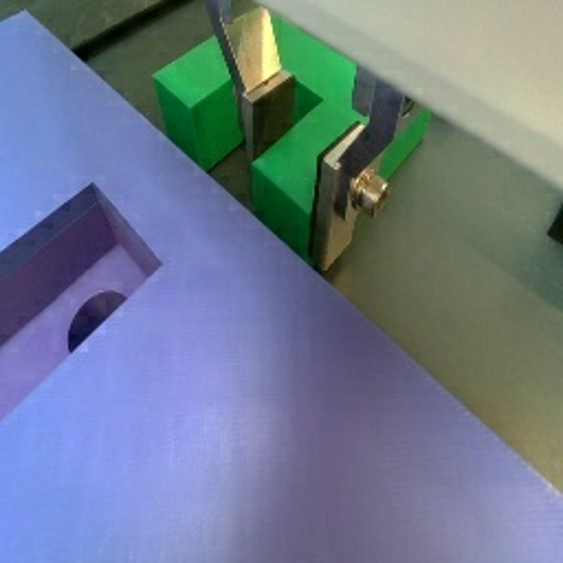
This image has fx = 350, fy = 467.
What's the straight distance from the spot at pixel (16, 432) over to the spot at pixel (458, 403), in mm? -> 85 mm or so.
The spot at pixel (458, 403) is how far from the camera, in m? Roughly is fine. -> It's roughly 0.07 m from the lens.
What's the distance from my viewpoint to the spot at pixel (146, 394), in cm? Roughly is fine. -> Its depth is about 7 cm.
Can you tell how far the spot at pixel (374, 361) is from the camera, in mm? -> It's 70 mm away.
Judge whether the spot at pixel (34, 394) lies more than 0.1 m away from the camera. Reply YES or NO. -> NO
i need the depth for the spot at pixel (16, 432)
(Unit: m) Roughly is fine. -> The spot at pixel (16, 432) sits about 0.07 m away.
